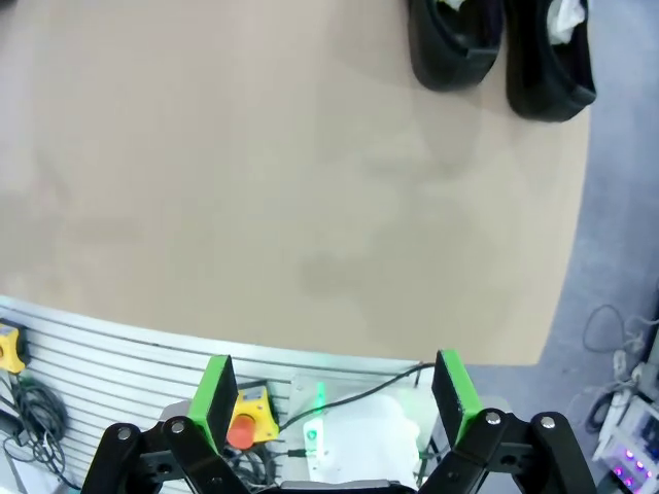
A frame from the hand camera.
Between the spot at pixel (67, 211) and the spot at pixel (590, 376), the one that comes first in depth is the spot at pixel (67, 211).
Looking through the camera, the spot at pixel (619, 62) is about 114.4 centimetres away.
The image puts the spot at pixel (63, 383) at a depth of 53.9 centimetres.
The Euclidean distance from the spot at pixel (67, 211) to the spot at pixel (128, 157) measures 10.1 centimetres.
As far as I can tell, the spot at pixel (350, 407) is 51.7 centimetres from the camera.
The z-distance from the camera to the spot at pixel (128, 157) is 33.8 centimetres.
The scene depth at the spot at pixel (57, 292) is 36.5 centimetres.
